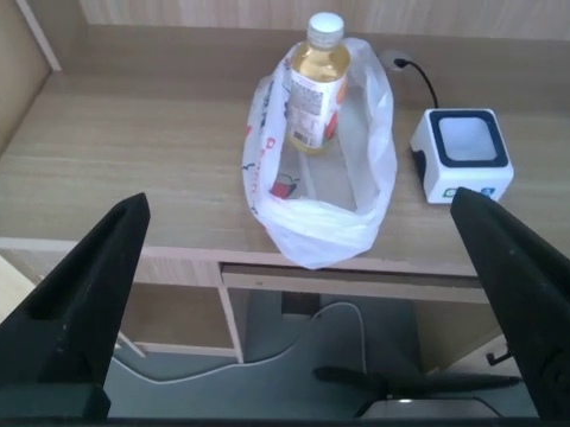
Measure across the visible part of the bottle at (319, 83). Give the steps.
True size ≈ 6.5 cm
Opposite edges: (291, 80), (346, 86)
Size in pixels = √((346 - 291)² + (86 - 80)²) = 55 px
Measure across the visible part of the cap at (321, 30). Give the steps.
True size ≈ 3.7 cm
Opposite edges: (308, 30), (343, 30)
Size in pixels = 343 - 308 = 35 px
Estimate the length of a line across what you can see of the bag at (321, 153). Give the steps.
True size ≈ 18.2 cm
Opposite edges: (244, 158), (393, 149)
Size in pixels = √((393 - 244)² + (158 - 149)²) = 149 px
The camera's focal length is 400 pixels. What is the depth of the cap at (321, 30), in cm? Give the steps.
Distance = focal length × true size / size in pixels = 400 × 3.7 / 35 = 42.3 cm
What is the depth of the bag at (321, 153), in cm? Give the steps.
Distance = focal length × true size / size in pixels = 400 × 18.2 / 149 = 48.9 cm
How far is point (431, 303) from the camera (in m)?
1.014
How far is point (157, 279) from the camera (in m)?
0.575
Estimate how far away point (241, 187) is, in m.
0.510
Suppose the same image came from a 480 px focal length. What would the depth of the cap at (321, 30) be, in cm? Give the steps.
Distance = focal length × true size / size in pixels = 480 × 3.7 / 35 = 50.7 cm
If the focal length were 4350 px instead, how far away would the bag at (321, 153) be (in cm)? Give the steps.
Distance = focal length × true size / size in pixels = 4350 × 18.2 / 149 = 531.3 cm
